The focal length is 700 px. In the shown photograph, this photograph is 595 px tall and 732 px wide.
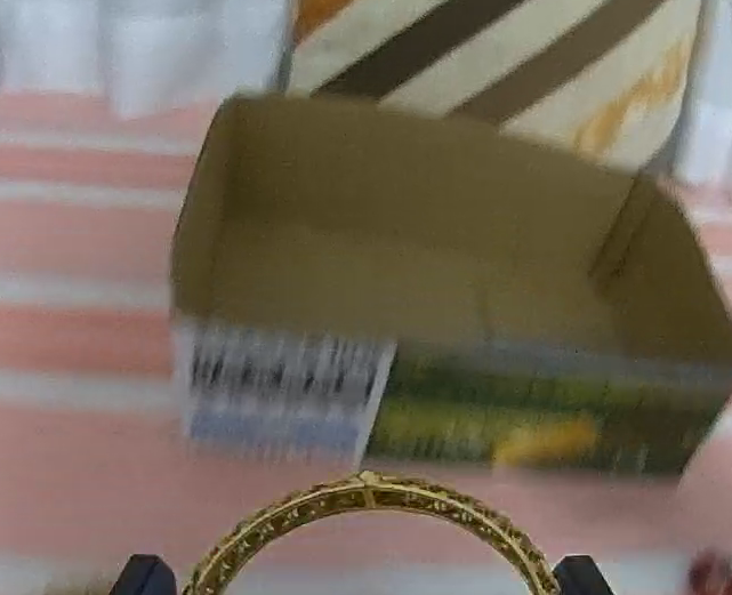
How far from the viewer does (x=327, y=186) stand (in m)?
0.455

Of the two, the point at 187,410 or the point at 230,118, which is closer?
the point at 187,410

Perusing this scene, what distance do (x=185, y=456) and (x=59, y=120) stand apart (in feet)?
1.217

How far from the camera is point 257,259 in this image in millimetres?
437

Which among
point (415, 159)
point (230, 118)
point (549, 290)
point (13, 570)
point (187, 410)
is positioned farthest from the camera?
point (549, 290)

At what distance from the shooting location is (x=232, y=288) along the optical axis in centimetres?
41.2

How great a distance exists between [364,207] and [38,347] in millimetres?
227

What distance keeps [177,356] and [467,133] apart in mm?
247

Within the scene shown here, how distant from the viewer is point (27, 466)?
0.290m

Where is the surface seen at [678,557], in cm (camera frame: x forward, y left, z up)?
(32.1, -16.3, -13.0)

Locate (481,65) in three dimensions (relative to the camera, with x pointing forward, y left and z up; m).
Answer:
(0.562, -0.095, 0.195)

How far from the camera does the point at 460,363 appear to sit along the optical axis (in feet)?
0.953

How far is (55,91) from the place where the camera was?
58.9 cm

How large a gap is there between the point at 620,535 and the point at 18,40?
0.613 meters

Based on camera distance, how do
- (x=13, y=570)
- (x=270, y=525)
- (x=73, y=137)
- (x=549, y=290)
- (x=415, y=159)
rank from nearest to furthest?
(x=270, y=525), (x=13, y=570), (x=415, y=159), (x=549, y=290), (x=73, y=137)

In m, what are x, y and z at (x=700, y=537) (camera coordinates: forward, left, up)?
(0.336, -0.183, -0.125)

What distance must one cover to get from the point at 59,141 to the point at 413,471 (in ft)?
1.289

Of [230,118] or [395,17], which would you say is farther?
[395,17]

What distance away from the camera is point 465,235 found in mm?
484

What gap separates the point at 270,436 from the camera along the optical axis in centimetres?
31.5

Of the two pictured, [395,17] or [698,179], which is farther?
[698,179]

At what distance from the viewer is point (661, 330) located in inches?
16.40

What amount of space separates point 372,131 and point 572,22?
249 millimetres
